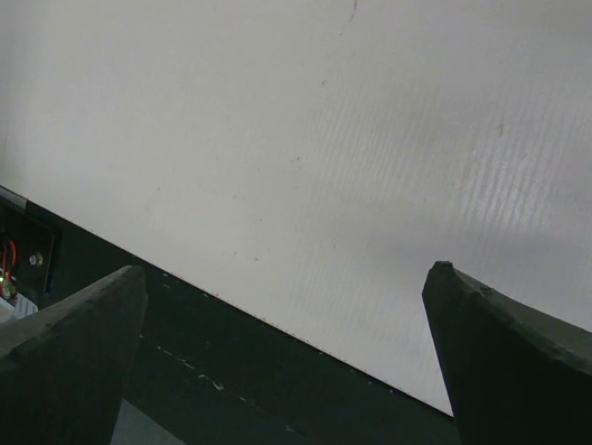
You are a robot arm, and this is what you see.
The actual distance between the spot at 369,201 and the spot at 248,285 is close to 11.3 centimeters.
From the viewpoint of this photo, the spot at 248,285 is 36.0 centimeters away.
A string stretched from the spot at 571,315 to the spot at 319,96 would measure 19.8 centimeters.
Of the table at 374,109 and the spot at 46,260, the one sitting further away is the spot at 46,260.
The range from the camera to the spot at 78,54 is 44.3 centimeters.
